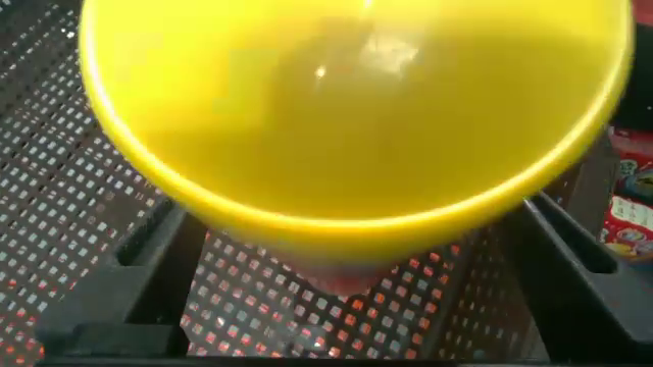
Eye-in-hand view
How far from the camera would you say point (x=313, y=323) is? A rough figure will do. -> 23 cm
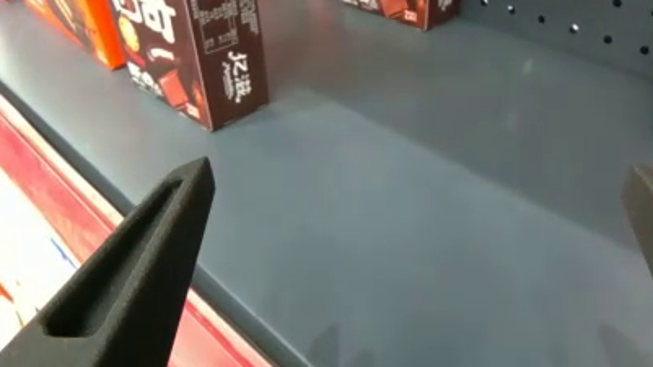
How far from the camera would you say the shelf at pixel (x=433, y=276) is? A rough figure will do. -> 20 cm
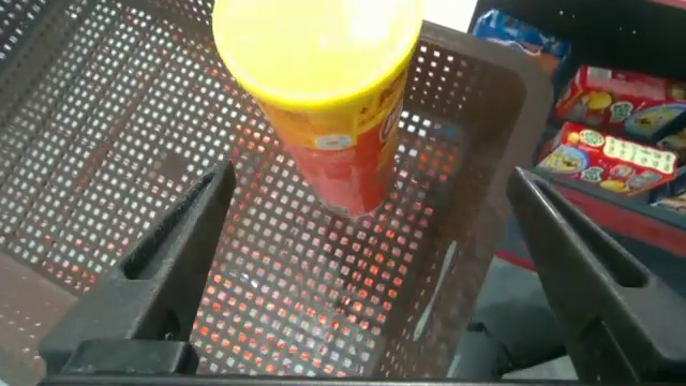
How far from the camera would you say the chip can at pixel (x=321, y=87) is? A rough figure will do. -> 10 cm
